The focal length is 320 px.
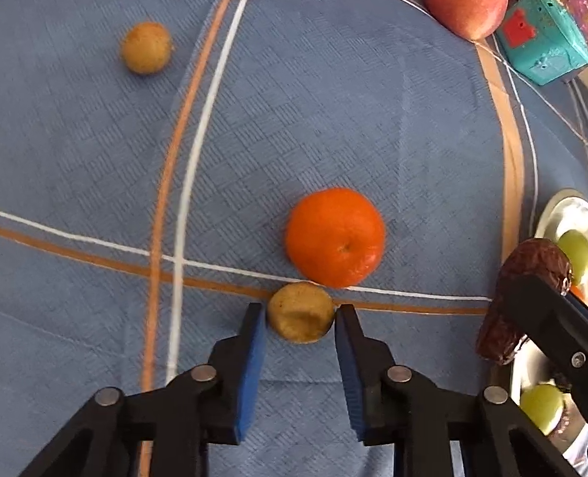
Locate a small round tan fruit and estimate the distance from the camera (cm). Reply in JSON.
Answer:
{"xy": [301, 313], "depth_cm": 11.8}

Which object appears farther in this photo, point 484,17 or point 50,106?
point 484,17

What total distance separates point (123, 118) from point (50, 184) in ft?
0.143

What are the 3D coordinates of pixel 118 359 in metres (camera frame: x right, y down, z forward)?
(-0.069, 0.049, 0.108)

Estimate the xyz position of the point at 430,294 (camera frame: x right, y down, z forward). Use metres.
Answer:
(0.071, 0.030, 0.155)

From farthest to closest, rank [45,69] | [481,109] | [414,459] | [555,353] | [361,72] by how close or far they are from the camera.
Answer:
[481,109]
[361,72]
[45,69]
[555,353]
[414,459]

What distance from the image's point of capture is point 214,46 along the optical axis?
0.136 metres

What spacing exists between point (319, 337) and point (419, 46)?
0.194 m

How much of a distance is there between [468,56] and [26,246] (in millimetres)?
312

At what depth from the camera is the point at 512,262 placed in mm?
105

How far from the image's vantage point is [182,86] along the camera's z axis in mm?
130

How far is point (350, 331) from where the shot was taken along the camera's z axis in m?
0.100

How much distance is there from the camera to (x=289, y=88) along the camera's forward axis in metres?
0.145

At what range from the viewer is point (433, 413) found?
0.204 feet

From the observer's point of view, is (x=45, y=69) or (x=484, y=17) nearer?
(x=45, y=69)

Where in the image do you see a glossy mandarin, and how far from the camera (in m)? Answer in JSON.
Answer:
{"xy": [335, 237], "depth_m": 0.113}

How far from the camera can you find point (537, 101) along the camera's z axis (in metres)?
0.234

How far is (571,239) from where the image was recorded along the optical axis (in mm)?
186

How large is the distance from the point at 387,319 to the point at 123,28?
0.657ft
